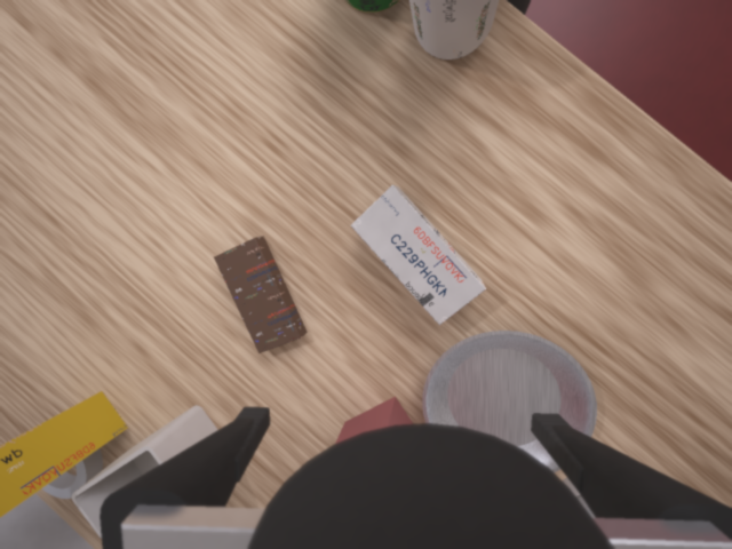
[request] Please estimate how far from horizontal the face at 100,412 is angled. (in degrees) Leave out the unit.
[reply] 90
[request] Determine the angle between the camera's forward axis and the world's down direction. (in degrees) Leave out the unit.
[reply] 16
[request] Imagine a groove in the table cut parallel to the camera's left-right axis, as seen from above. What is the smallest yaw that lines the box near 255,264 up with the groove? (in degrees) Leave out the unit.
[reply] 66
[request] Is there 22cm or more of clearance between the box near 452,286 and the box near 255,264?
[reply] no
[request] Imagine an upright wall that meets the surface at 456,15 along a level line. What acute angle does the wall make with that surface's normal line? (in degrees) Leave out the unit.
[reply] 90
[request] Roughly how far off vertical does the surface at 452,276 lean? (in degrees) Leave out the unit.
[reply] 90
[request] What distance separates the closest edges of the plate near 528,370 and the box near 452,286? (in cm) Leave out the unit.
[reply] 3
